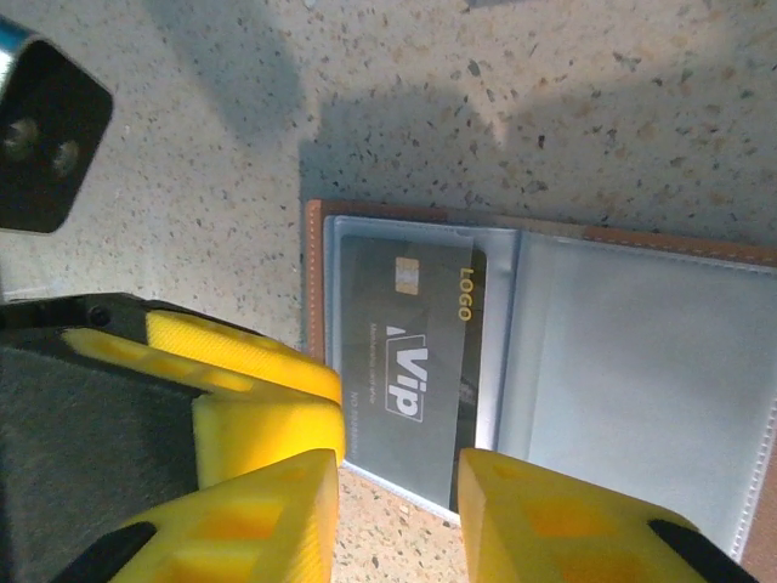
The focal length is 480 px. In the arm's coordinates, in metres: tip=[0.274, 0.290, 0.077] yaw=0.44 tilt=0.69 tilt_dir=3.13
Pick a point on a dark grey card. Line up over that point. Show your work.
Dark grey card: at (413, 366)
Where the gripper would land: (505, 392)
Error right in the image: about -0.030 m
Error up in the image: about 0.002 m
Image right, in the arm's axes = (cos(yaw), sin(yaw)) = (cos(0.44), sin(0.44)) = (0.905, 0.426)
Image up, in the arm's axes = (-sin(yaw), cos(yaw)) = (-0.426, 0.905)
Move = error right * image right + error up * image up = -0.030 * (0.905, 0.426) + 0.002 * (-0.426, 0.905) = (-0.028, -0.011) m
Target = tip + move = (0.274, 0.290) + (-0.028, -0.011) = (0.246, 0.279) m
Distance to move = sqrt((-0.028)^2 + (-0.011)^2) = 0.030 m
Lined up already (within 0.02 m)? 0.030 >= 0.02, so no
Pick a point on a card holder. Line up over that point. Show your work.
Card holder: at (313, 278)
Where the gripper would land: (505, 392)
Error right in the image: about -0.081 m
Error up in the image: about 0.026 m
Image right, in the arm's axes = (cos(yaw), sin(yaw)) = (cos(0.44), sin(0.44)) = (0.905, 0.426)
Image up, in the arm's axes = (-sin(yaw), cos(yaw)) = (-0.426, 0.905)
Move = error right * image right + error up * image up = -0.081 * (0.905, 0.426) + 0.026 * (-0.426, 0.905) = (-0.084, -0.011) m
Target = tip + move = (0.274, 0.290) + (-0.084, -0.011) = (0.190, 0.279) m
Distance to move = sqrt((-0.084)^2 + (-0.011)^2) = 0.085 m
Lined up already (within 0.02 m)? 0.085 >= 0.02, so no
